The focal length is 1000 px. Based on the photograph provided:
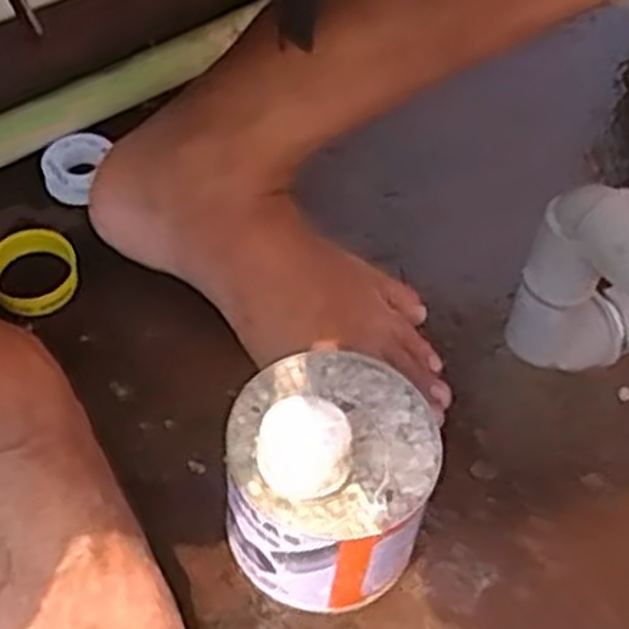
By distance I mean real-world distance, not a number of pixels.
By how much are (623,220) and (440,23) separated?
0.133m

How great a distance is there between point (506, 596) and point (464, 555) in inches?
1.16

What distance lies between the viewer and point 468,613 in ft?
1.731

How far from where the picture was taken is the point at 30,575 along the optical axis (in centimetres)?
47.2

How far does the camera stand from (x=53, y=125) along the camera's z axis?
678mm

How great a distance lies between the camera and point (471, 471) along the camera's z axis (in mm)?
570

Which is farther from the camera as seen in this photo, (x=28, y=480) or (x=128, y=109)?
(x=128, y=109)

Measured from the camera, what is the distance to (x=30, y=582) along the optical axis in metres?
0.472

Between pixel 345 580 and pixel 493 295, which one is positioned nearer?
pixel 345 580

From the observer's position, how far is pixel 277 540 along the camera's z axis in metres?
0.461

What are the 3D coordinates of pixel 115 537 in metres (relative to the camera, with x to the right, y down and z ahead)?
(-0.096, 0.108, 0.479)

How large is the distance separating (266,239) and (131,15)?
31.4cm

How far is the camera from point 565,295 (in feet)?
1.507

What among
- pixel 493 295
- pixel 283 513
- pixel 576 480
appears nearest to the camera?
pixel 283 513

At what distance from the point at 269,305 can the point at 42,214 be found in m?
0.198

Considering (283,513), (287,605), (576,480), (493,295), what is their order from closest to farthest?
(283,513)
(287,605)
(576,480)
(493,295)

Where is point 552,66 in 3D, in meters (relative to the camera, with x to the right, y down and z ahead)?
(0.178, -0.186, 0.761)

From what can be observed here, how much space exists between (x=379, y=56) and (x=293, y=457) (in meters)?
0.200

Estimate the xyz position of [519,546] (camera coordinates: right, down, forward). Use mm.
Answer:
(109, 124, 545)

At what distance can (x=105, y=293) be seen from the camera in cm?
63.7

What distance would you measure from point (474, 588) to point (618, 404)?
5.81 inches

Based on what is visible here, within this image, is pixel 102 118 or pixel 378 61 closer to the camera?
pixel 378 61

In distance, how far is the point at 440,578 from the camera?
539 mm
